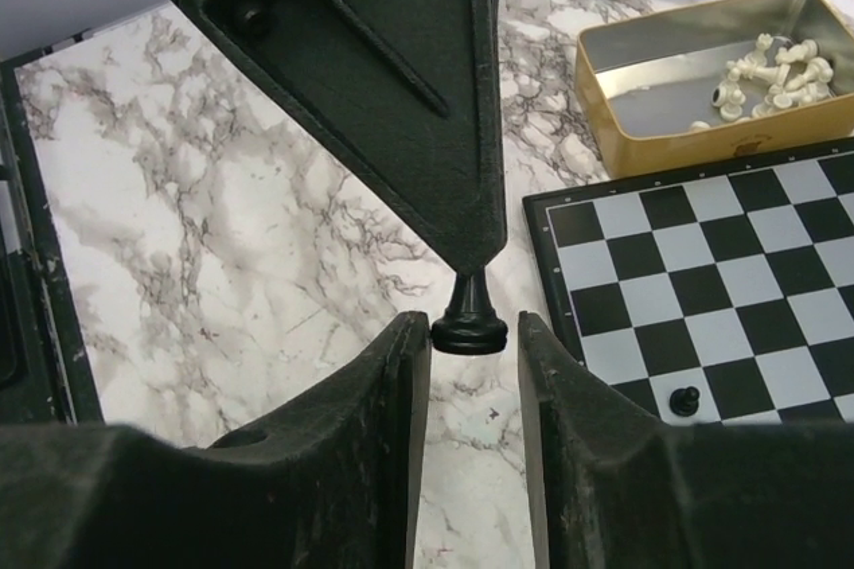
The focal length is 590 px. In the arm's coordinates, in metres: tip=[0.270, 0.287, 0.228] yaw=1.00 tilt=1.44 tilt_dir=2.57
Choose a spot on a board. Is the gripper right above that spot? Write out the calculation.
Board: pixel (788, 280)
Where the gripper would land: (472, 323)
Offset right in the image ≈ 0.179 m
Offset up in the image ≈ 0.110 m
Image right, in the arm's axes = (cos(yaw), sin(yaw)) = (cos(1.00), sin(1.00)) = (0.540, 0.841)
Image up, in the arm's axes = (-sin(yaw), cos(yaw)) = (-0.841, 0.540)
Move = offset right × image right + offset up × image up = 0.179 × (0.540, 0.841) + 0.110 × (-0.841, 0.540) = (0.004, 0.210) m
Target = tip + move = (0.270, 0.287) + (0.004, 0.210) = (0.274, 0.497) m
Length of the move = √(0.004² + 0.210²) = 0.210 m
Lined up (within 0.02 m)? 0.210 ≥ 0.02, so no
